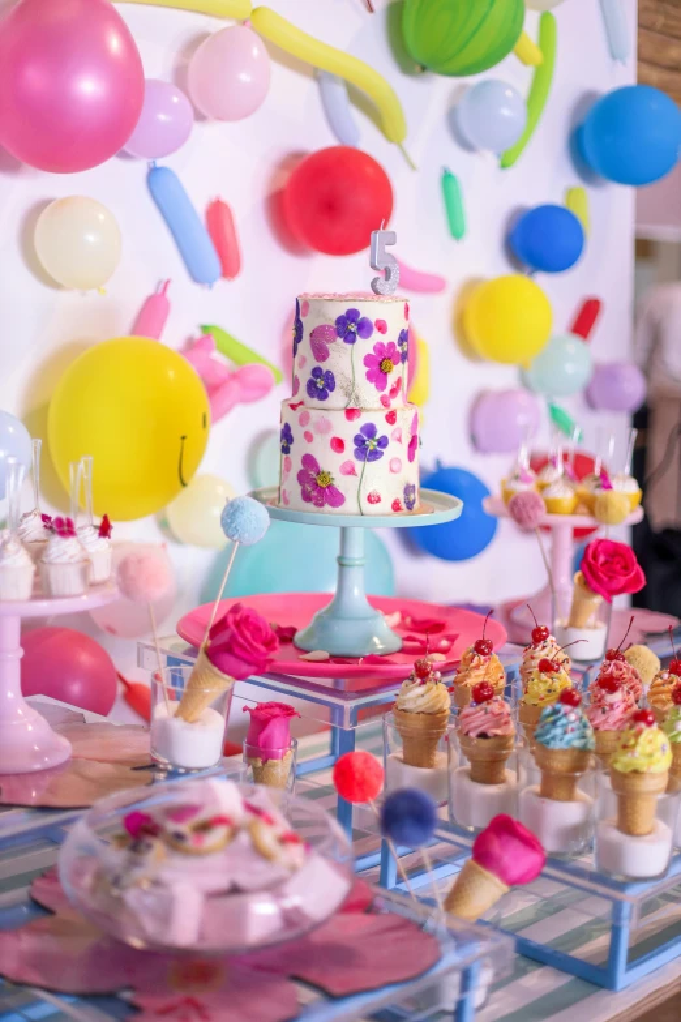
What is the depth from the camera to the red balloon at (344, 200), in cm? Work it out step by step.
Edges: (281, 200), (393, 200)
Actual span parallel to the image plane: about 22.6 cm
Span in the image = 393 - 281 = 112 px
Focal length: about 1240 px
Distance = focal length * actual span / span in the image = 1240 * 22.6 / 112 = 250.2 cm
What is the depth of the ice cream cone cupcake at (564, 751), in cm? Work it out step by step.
Edges: (565, 688), (565, 801)
Actual span parallel to the image plane: about 13.2 cm
Span in the image = 801 - 688 = 113 px
Distance = focal length * actual span / span in the image = 1240 * 13.2 / 113 = 144.8 cm
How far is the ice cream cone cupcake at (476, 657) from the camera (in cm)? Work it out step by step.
Edges: (488, 614), (458, 709)
Actual span parallel to the image plane: about 14.0 cm
Span in the image = sqrt((488 - 458)^2 + (709 - 614)^2) = 100 px
Distance = focal length * actual span / span in the image = 1240 * 14.0 / 100 = 173.6 cm
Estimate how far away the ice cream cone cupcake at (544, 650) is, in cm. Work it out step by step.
Edges: (536, 622), (522, 686)
Actual span parallel to the image plane: about 9.2 cm
Span in the image = sqrt((536 - 522)^2 + (686 - 622)^2) = 66 px
Distance = focal length * actual span / span in the image = 1240 * 9.2 / 66 = 172.8 cm
